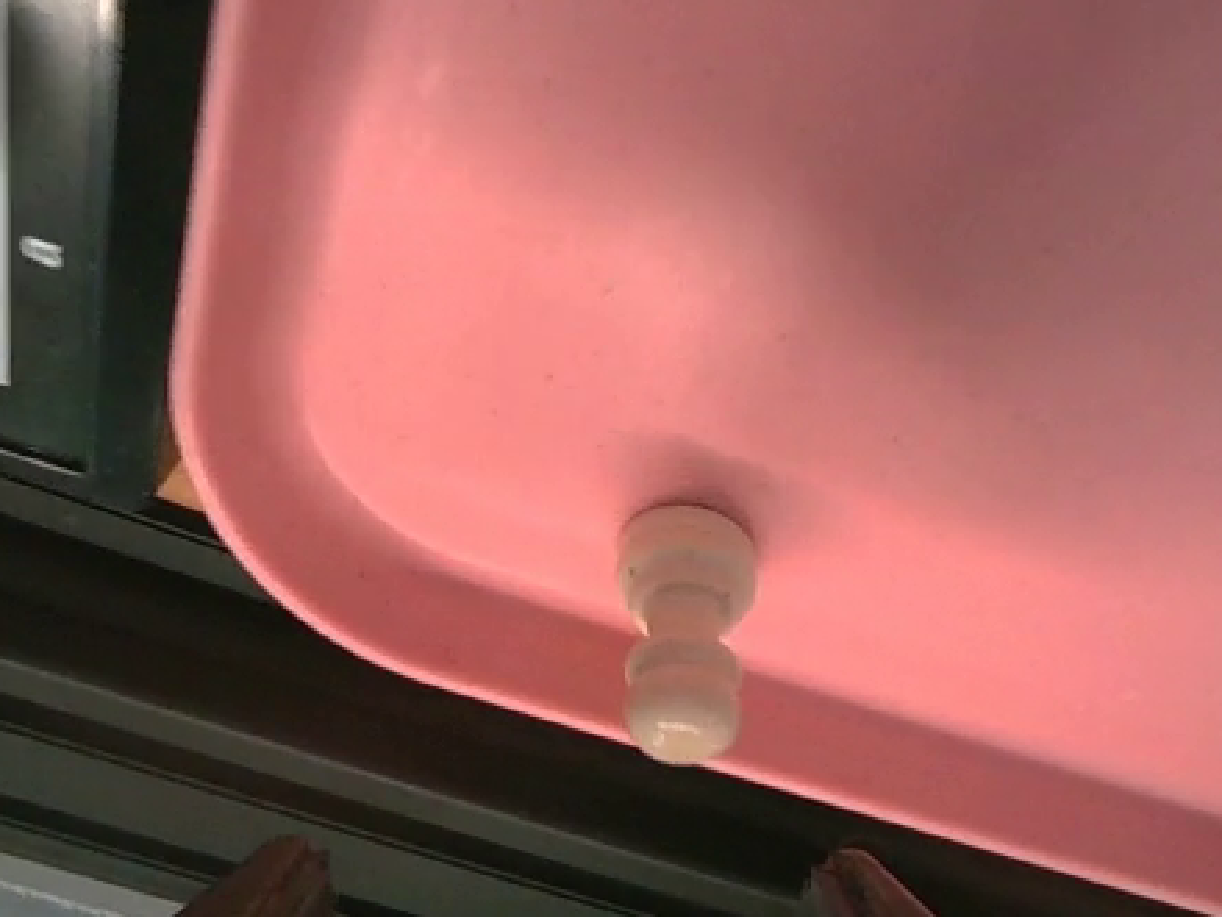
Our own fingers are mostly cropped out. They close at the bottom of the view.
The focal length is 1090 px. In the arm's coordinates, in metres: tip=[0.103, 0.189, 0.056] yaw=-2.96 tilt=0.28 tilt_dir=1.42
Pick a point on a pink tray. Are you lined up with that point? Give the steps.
Pink tray: at (962, 218)
Where the gripper would land: (604, 669)
Gap right in the image: about 0.030 m
Gap up in the image: about 0.044 m
Image right, in the arm's axes = (cos(yaw), sin(yaw)) = (cos(-2.96), sin(-2.96)) = (-0.984, -0.181)
Image up, in the arm's axes = (-sin(yaw), cos(yaw)) = (0.181, -0.984)
Move = gap right * image right + gap up * image up = 0.030 * (-0.984, -0.181) + 0.044 * (0.181, -0.984) = (-0.022, -0.049) m
New position = tip + move = (0.103, 0.189) + (-0.022, -0.049) = (0.081, 0.140) m
Distance to move = sqrt((-0.022)^2 + (-0.049)^2) = 0.054 m
Lined up (within 0.02 m)? 0.054 >= 0.02, so no
